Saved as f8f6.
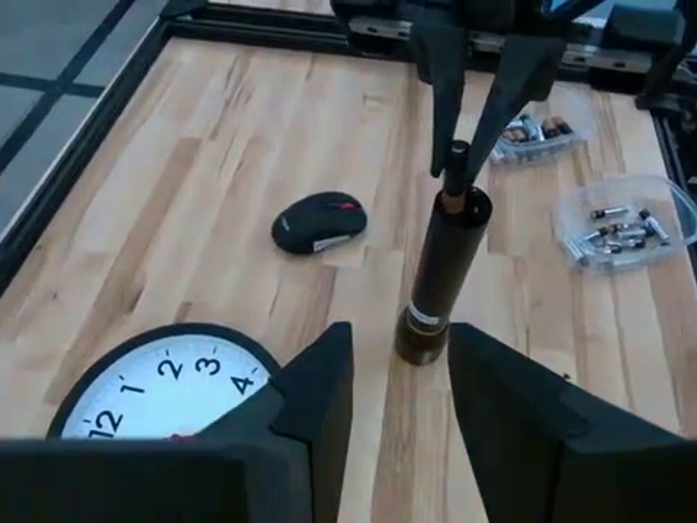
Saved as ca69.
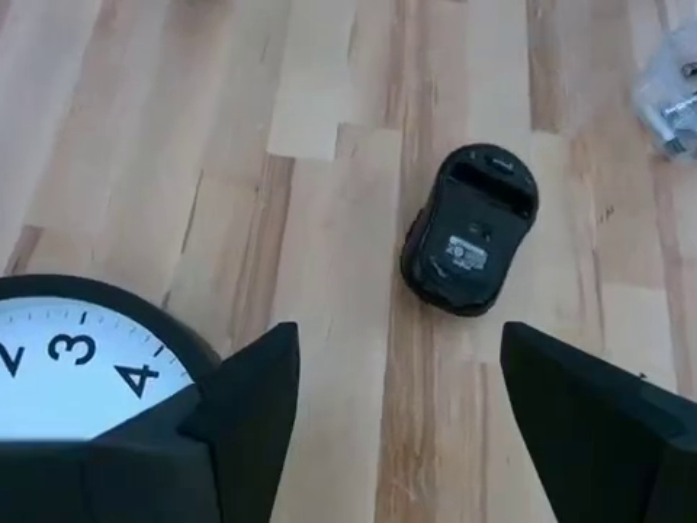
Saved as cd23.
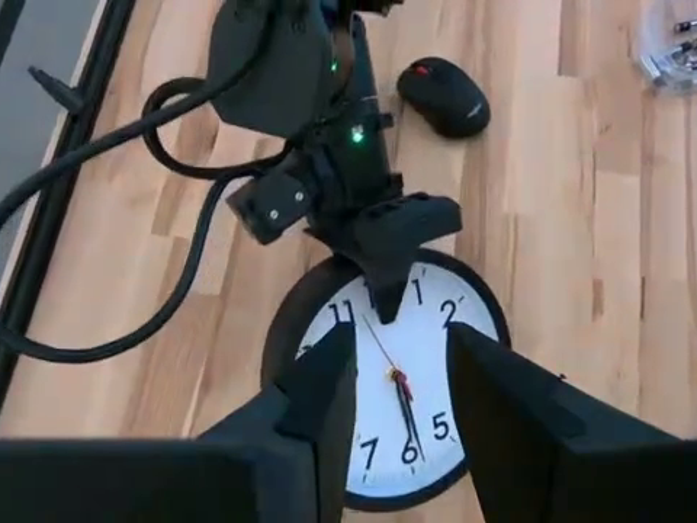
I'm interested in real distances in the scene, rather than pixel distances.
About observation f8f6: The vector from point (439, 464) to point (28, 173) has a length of one thousand seven hundred eighty-five millimetres.
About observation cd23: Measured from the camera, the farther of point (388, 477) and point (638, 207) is point (638, 207).
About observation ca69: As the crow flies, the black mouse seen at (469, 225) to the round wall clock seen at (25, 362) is two hundred forty-one millimetres.
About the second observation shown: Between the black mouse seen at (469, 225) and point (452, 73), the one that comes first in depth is the black mouse seen at (469, 225).
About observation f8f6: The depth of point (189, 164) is six hundred eighteen millimetres.
